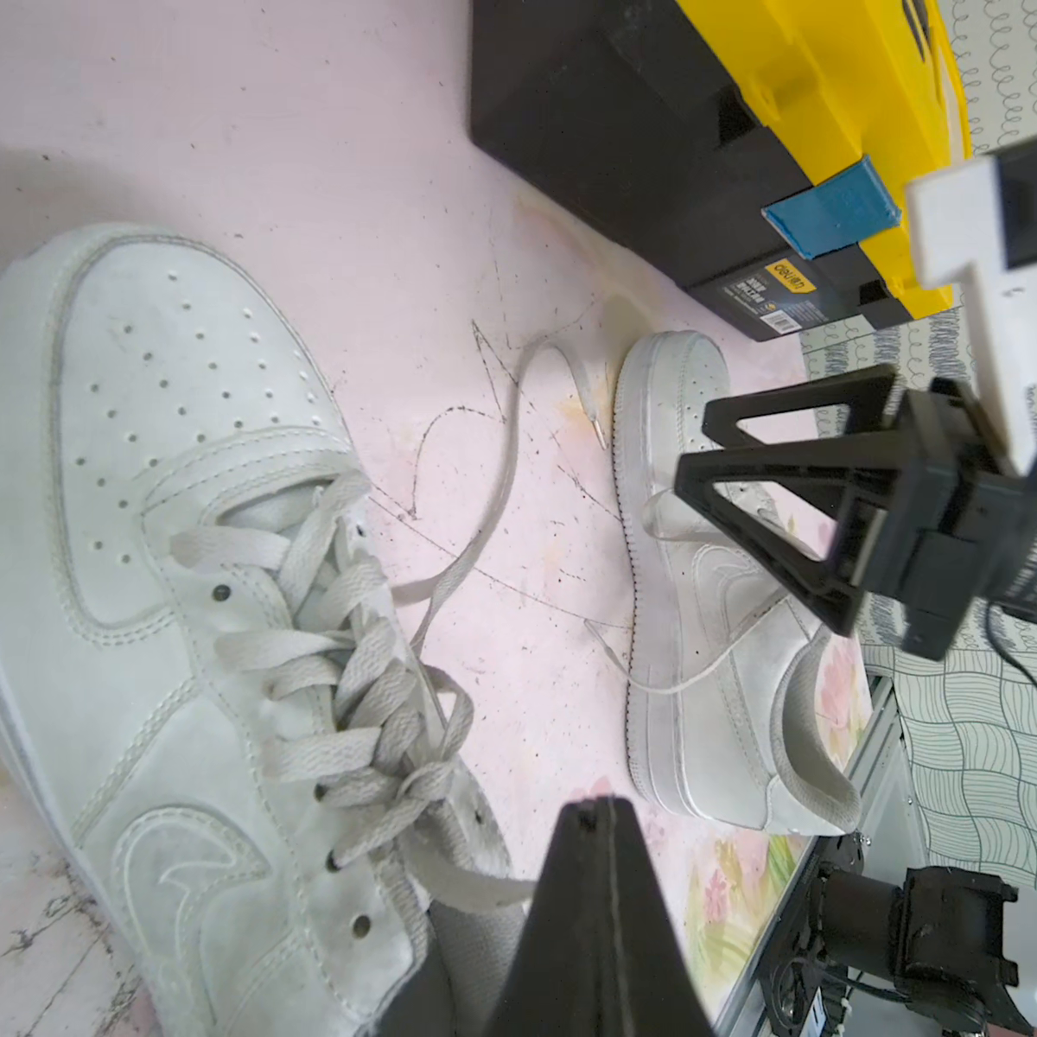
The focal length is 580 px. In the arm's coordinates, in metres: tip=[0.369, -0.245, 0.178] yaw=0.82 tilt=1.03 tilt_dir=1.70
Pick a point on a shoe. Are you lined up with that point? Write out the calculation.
Shoe: pixel (204, 696)
Going straight down, the gripper lands at: (402, 785)
Gap right in the image ≈ -0.034 m
Gap up in the image ≈ 0.019 m
Image right, in the arm's axes = (cos(yaw), sin(yaw)) = (cos(0.82), sin(0.82)) = (0.682, 0.731)
Image up, in the arm's axes = (-sin(yaw), cos(yaw)) = (-0.731, 0.682)
Move = gap right × image right + gap up × image up = -0.034 × (0.682, 0.731) + 0.019 × (-0.731, 0.682) = (-0.037, -0.012) m
New position = tip + move = (0.369, -0.245) + (-0.037, -0.012) = (0.332, -0.257) m
Distance to move = √((-0.037)² + (-0.012)²) = 0.039 m
Lined up (within 0.02 m)? 0.039 ≥ 0.02, so no
